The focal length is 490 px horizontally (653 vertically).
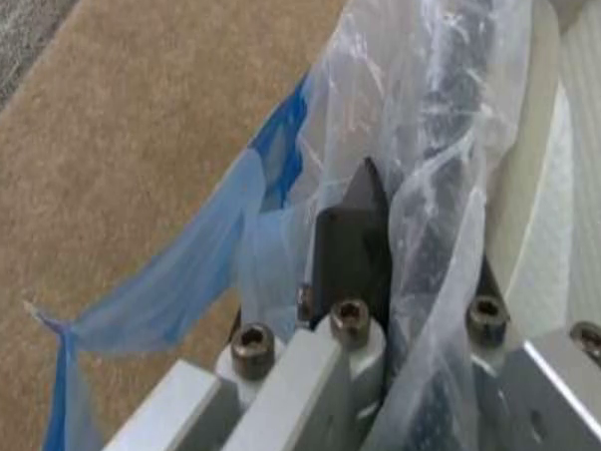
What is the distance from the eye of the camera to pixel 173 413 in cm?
7.8

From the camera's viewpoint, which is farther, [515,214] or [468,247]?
[515,214]

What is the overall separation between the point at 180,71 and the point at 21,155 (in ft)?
0.451

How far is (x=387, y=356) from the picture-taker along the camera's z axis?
0.110 metres

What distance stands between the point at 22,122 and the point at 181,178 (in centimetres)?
13.4

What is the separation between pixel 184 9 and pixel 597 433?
0.470 meters

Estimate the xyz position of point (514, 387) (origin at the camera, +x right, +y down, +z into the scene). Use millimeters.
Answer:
(39, 22, 86)

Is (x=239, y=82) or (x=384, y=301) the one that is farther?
(x=239, y=82)

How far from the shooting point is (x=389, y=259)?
0.115 m

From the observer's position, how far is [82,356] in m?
0.356

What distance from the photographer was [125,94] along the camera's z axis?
0.434 m

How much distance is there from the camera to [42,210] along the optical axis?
1.286 feet

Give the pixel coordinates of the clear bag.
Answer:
(423, 141)

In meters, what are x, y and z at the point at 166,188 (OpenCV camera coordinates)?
(-0.108, -0.023, 0.407)

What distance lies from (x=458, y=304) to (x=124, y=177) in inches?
14.04

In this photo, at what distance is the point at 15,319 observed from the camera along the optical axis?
0.363m

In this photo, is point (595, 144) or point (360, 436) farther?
point (595, 144)

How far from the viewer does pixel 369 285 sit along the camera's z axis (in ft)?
0.369
